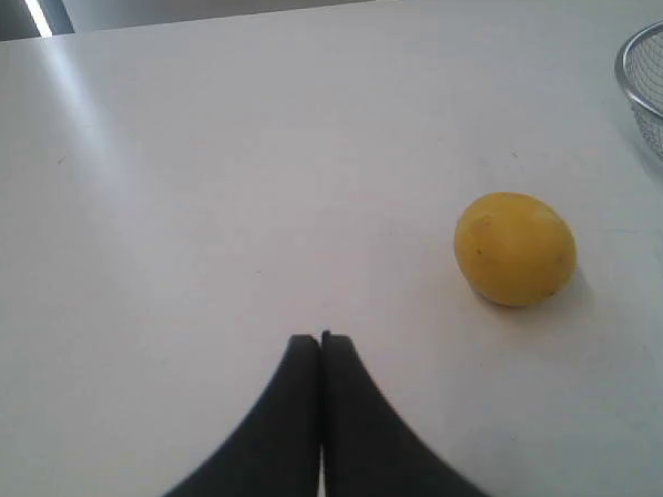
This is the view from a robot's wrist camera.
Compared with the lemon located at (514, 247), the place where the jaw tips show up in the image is lower.
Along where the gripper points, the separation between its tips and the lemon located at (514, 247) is 5.5 inches.
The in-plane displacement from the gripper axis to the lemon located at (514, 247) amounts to 3.7 inches right and 1.1 inches down.
